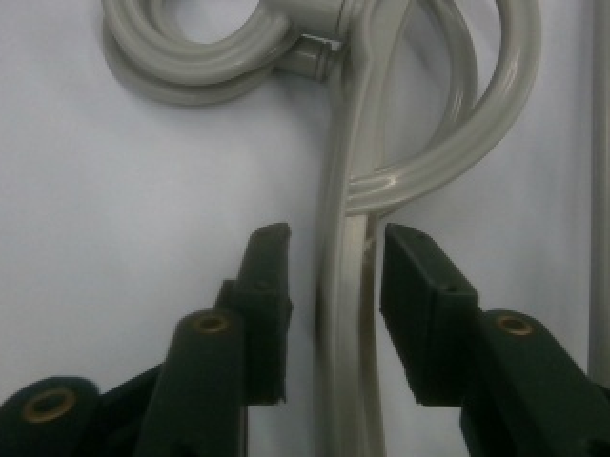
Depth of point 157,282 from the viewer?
It's 0.126 metres away.
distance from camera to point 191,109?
About 0.144 metres.
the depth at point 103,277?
Its depth is about 0.125 metres.
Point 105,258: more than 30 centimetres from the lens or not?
no
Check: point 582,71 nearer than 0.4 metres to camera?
yes
